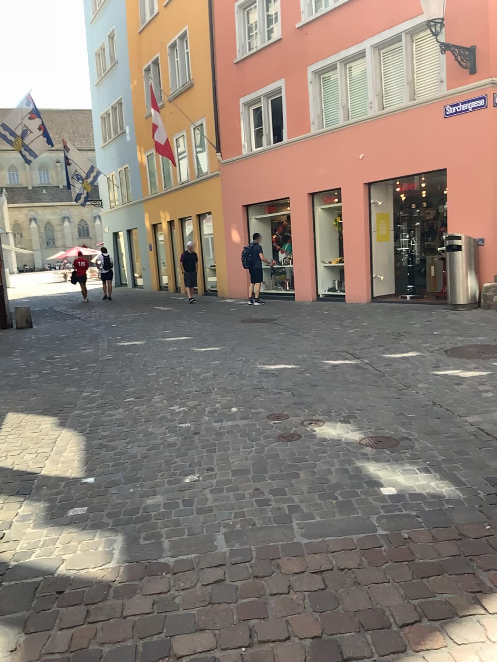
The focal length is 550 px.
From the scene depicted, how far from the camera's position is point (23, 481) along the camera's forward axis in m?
3.41

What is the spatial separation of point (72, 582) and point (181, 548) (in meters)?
0.46

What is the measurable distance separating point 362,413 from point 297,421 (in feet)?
1.64

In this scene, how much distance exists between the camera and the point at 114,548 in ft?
8.22

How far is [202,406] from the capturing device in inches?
187

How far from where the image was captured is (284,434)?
386cm

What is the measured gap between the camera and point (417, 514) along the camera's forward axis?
8.57ft

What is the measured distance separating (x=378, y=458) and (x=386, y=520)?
75 centimetres

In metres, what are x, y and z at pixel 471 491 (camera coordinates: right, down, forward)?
(1.14, 0.84, 2.85)

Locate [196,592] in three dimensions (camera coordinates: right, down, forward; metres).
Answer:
(-0.20, 1.01, 2.12)

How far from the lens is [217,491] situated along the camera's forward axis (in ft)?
9.80

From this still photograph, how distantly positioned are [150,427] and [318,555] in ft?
7.33

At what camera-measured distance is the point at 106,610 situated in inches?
81.3

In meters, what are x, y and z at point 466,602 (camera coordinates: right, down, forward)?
(0.76, 0.97, 1.95)

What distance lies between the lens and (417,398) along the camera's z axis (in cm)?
450

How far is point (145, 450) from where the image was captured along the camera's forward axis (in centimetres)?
374

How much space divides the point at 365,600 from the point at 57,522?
163 cm
